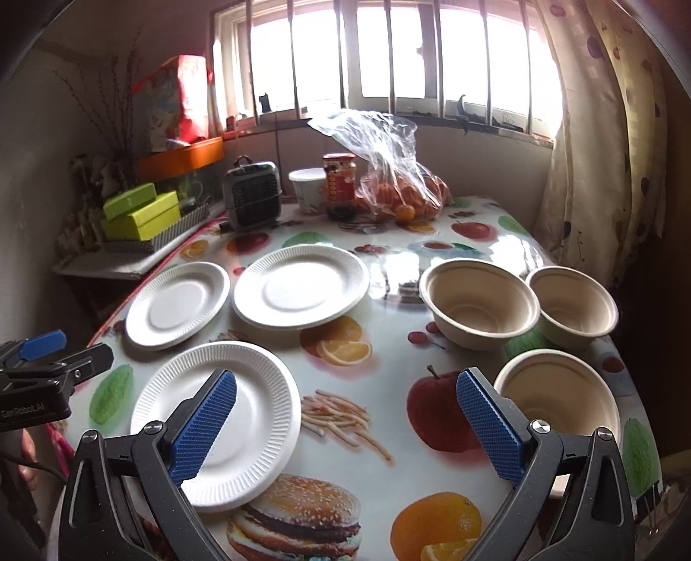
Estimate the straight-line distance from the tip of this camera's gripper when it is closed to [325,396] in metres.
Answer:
0.10

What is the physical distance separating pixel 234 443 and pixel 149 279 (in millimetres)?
392

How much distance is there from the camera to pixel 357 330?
0.28m

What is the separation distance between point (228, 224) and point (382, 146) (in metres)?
0.38

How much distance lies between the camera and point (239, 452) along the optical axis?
173mm

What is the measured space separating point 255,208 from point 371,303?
0.33 metres

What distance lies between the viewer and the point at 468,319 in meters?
0.28

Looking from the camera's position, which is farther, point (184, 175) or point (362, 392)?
point (184, 175)

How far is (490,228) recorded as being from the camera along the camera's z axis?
0.47 metres

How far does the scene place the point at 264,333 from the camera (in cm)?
28.3

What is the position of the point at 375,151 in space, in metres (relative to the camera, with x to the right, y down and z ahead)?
(0.065, -0.301, 0.506)

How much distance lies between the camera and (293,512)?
0.449 feet

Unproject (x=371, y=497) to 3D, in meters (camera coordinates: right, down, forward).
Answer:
(0.019, 0.143, 0.145)

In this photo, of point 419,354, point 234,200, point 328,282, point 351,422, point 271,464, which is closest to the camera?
point 271,464

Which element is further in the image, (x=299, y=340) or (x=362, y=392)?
(x=299, y=340)

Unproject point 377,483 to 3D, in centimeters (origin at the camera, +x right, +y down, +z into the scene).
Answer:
(2.3, 13.6, 15.4)

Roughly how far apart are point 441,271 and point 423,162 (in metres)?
0.51

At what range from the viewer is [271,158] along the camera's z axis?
731mm

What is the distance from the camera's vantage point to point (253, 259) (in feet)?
1.38

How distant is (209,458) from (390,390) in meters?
0.17

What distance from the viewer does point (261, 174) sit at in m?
0.46

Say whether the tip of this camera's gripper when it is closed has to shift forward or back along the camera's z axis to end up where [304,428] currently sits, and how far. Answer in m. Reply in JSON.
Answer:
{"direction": "forward", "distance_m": 0.064}

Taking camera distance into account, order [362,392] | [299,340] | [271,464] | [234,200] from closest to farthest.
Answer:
[271,464]
[362,392]
[299,340]
[234,200]

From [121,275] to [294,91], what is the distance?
26.74 inches

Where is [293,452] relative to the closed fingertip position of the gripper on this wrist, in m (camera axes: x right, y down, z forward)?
(-0.041, 0.086, 0.047)

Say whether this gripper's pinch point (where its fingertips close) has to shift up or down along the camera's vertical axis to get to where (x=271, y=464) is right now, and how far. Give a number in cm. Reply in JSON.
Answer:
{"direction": "down", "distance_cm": 8.5}

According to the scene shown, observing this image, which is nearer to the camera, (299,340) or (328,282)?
(299,340)
